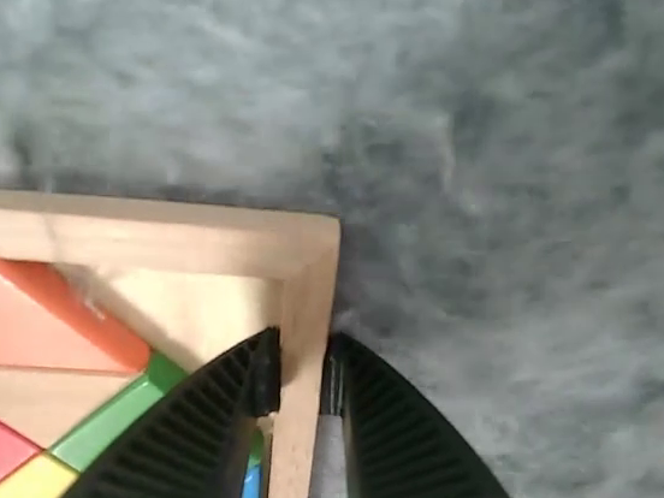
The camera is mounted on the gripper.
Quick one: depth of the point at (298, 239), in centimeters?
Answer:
The depth is 10.5 centimeters.
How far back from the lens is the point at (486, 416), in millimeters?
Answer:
Depth: 139 millimeters.
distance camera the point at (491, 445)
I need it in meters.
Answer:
Approximately 0.144 meters.
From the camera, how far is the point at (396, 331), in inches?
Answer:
The depth is 5.0 inches.
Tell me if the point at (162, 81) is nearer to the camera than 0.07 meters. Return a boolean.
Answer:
false
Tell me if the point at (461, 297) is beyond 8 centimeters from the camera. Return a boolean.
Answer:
true
